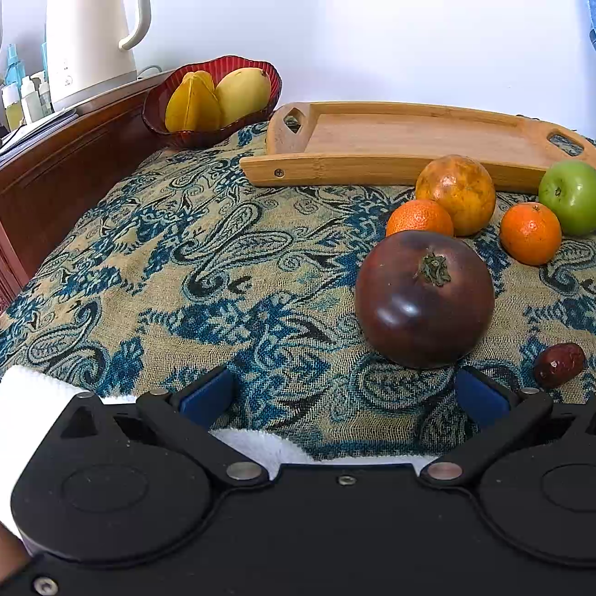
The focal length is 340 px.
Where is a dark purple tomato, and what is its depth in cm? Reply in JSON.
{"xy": [424, 298], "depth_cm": 13.5}
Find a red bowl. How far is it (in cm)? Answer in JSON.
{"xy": [154, 107], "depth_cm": 41.1}
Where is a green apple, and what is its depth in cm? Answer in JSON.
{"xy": [574, 196], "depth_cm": 19.6}
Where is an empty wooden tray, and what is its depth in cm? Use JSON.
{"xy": [394, 138], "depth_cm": 34.8}
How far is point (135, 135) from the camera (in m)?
0.427
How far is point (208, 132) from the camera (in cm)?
39.3
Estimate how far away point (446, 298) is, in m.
0.136
